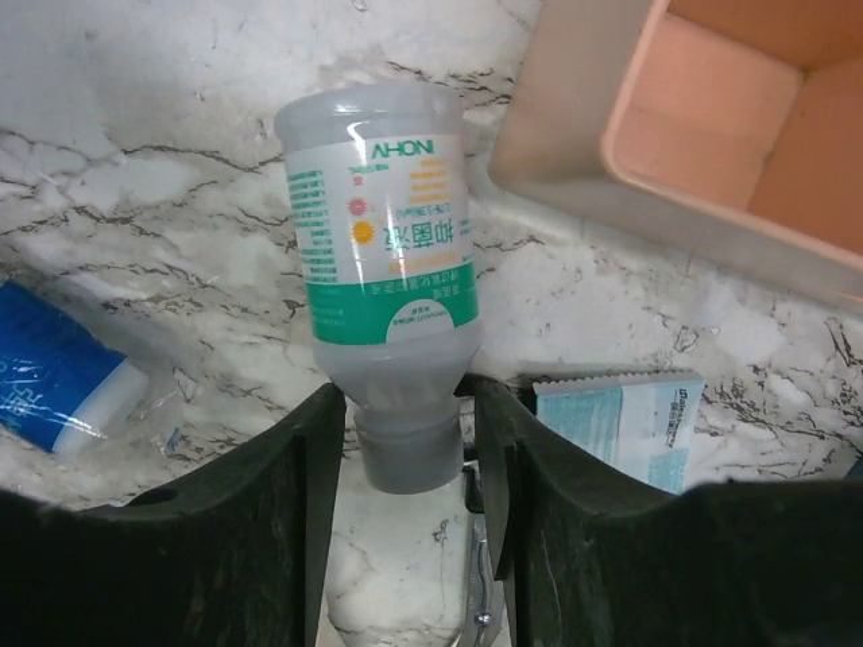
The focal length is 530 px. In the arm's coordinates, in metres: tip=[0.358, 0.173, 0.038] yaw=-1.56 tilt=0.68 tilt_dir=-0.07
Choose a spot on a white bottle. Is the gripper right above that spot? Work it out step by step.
White bottle: pixel (372, 151)
Going straight down, the gripper lands at: (409, 391)
Gap right in the picture ≈ -0.008 m
Gap up in the picture ≈ 0.061 m
Picture right, in the arm's axes = (cos(yaw), sin(yaw)) = (cos(-1.56), sin(-1.56)) = (0.011, -1.000)
Picture up, in the arm's axes = (-sin(yaw), cos(yaw)) = (1.000, 0.011)
Move = gap right * picture right + gap up * picture up = -0.008 * (0.011, -1.000) + 0.061 * (1.000, 0.011) = (0.061, 0.009) m
Goal = tip + move = (0.358, 0.173) + (0.061, 0.009) = (0.419, 0.182) m
Distance to move = sqrt(0.061^2 + 0.009^2) = 0.062 m
Lined up (within 0.02 m)? 0.062 >= 0.02, so no
